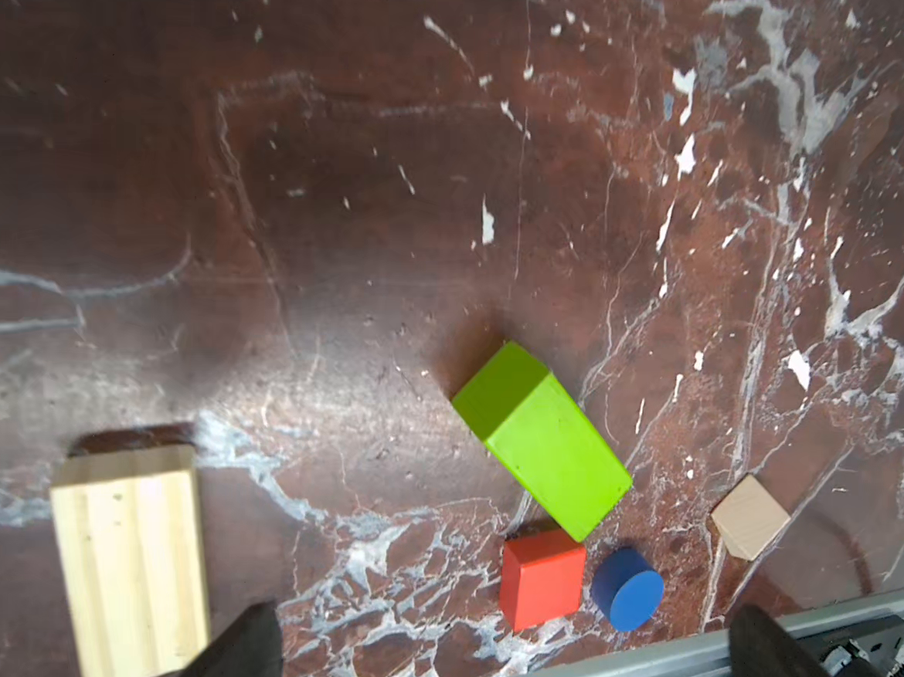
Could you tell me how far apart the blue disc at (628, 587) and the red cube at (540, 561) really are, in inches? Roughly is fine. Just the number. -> 2
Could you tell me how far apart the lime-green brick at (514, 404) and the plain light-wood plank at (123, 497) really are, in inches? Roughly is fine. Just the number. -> 4
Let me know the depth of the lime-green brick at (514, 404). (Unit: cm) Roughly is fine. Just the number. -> 16
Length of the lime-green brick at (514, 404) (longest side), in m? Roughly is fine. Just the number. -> 0.07
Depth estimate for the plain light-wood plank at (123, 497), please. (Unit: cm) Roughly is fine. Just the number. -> 13
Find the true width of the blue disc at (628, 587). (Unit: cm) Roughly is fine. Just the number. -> 3
